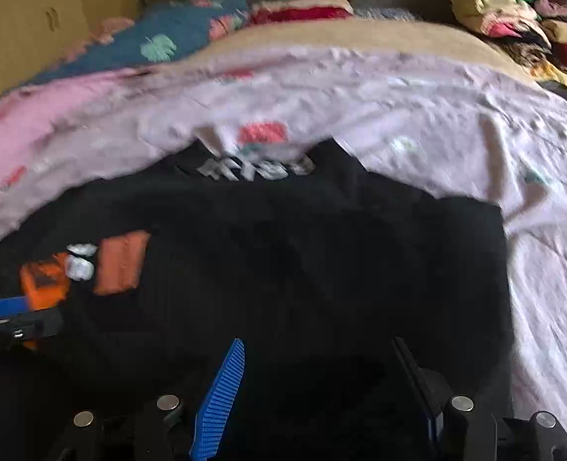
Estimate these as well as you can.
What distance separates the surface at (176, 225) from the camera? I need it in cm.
20.3 centimeters
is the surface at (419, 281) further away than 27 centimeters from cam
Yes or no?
no
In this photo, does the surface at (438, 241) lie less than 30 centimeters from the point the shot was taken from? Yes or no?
yes
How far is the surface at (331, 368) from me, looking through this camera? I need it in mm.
126 millimeters
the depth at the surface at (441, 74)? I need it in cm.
41.2 centimeters
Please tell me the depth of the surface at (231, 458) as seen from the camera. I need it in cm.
10.2 centimeters
